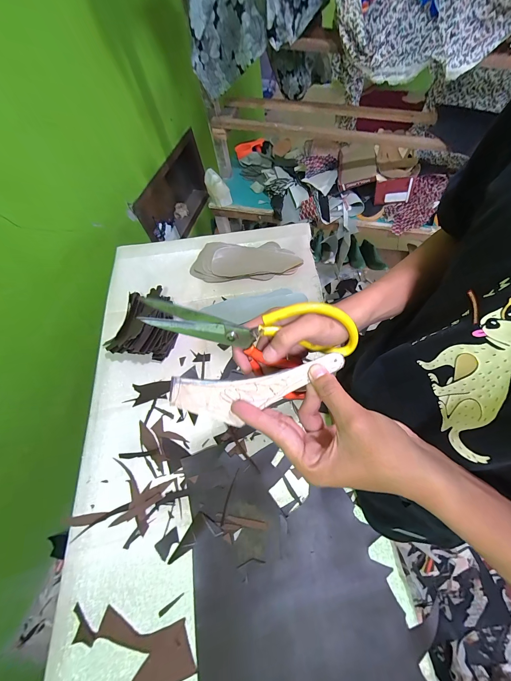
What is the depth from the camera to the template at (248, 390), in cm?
24.3
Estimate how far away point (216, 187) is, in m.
1.058
